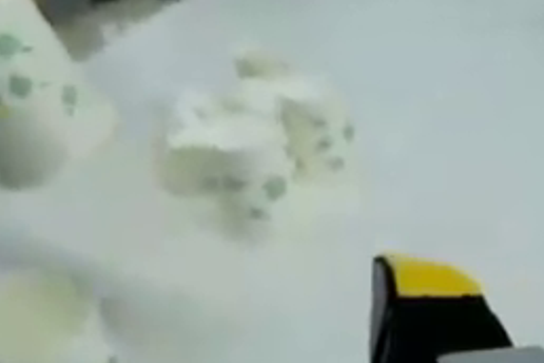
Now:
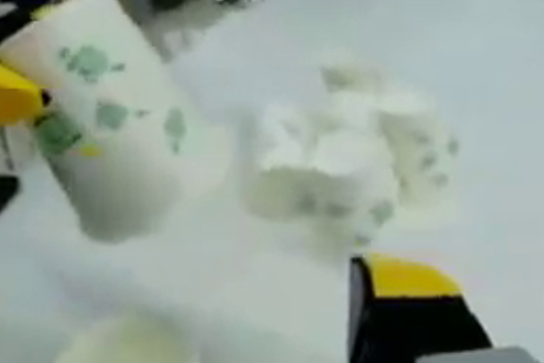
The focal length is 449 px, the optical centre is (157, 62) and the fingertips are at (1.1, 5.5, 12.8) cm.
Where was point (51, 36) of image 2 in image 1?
out of view
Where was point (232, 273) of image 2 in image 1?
[142, 241]
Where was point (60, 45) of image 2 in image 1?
out of view
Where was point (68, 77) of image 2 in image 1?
out of view
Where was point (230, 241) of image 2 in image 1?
[141, 213]
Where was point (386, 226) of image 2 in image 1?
[280, 201]
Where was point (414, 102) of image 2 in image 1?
[311, 89]
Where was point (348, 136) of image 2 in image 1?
[250, 119]
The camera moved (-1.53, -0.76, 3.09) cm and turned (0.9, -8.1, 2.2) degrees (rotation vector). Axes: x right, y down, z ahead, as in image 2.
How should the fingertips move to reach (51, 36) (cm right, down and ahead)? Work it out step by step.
In image 1: out of view, so can't triangulate
Depth: about 14.6 cm
Right of the camera = (x - centre x) * depth / focal length = (51 - 157) * 14.6 / 449 = -3.4 cm
Down from the camera = (y - centre y) * depth / focal length = (36 - 62) * 14.6 / 449 = -0.8 cm
From the fingertips = (right, down, depth) - fingertips = (-3.4, -0.8, 14.6) - (1.1, 5.5, 12.8) = (-4.5, -6.3, 1.8) cm
Between the fingers? no
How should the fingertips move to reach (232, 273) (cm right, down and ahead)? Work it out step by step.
In image 1: (142, 241)
Lens distortion: too large to triangulate
Depth: about 30.8 cm
Right of the camera: about 5.6 cm
Down from the camera: about 15.9 cm
From the fingertips = (right, down, depth) - fingertips = (5.6, 15.9, 30.8) - (1.1, 5.5, 12.8) = (4.5, 10.4, 18.0) cm
Between the fingers? no
